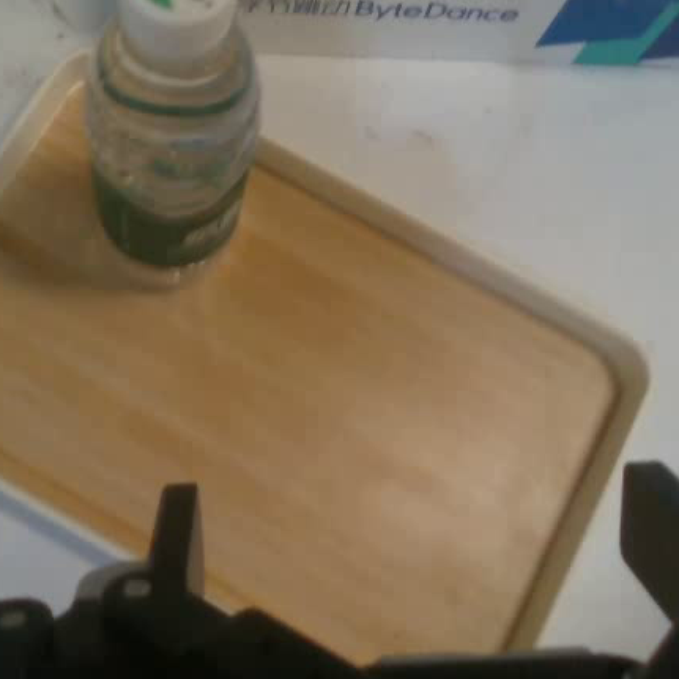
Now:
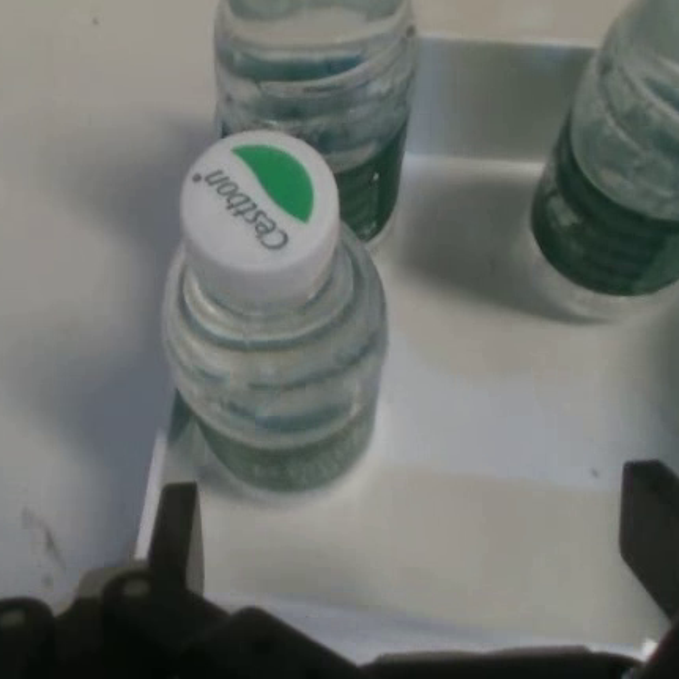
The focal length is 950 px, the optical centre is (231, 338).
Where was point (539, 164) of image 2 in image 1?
out of view
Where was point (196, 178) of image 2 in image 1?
out of view
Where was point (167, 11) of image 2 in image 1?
out of view
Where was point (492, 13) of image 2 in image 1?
out of view
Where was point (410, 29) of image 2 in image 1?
out of view
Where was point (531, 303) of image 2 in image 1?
out of view
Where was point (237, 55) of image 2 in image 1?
out of view
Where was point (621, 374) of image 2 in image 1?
out of view
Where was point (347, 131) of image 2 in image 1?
out of view
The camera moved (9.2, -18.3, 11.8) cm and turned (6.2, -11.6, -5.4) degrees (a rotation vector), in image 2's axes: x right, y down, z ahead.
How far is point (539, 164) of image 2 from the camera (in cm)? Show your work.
In image 1: out of view, so can't triangulate
Depth: about 39.4 cm
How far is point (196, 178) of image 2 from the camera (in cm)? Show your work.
In image 1: out of view, so can't triangulate
Depth: about 19.0 cm
